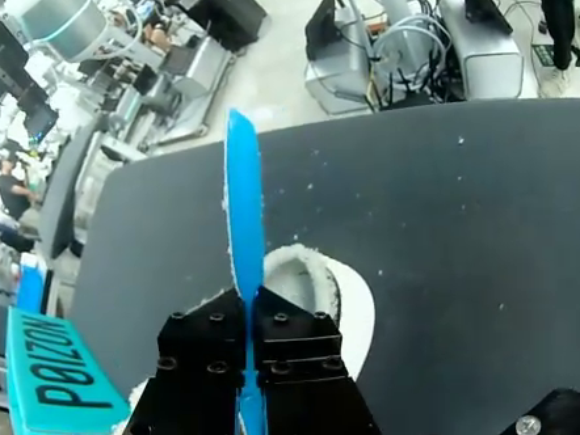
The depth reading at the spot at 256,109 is 1503 millimeters.
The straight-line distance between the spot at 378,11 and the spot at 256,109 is 958 millimeters.
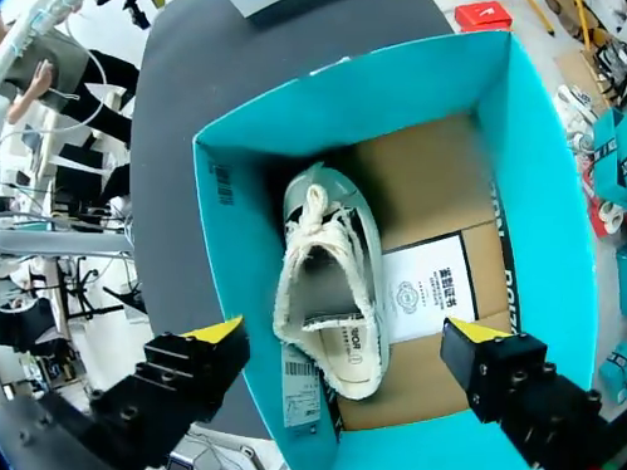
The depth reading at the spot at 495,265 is 256 millimeters.
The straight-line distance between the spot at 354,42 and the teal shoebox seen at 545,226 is 352 millimeters.
